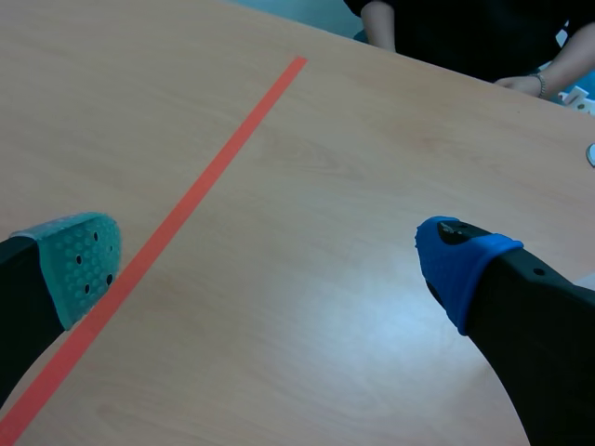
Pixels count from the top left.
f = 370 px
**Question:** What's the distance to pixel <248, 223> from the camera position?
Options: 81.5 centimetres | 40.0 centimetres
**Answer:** 40.0 centimetres

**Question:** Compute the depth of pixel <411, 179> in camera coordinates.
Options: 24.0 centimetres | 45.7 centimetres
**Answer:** 45.7 centimetres

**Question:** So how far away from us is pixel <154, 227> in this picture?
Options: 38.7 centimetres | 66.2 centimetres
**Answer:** 38.7 centimetres

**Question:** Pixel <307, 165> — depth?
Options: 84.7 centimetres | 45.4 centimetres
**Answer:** 45.4 centimetres

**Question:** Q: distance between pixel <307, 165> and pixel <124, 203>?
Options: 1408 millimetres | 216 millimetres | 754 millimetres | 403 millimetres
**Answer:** 216 millimetres

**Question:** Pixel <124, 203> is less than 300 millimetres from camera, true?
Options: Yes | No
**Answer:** No

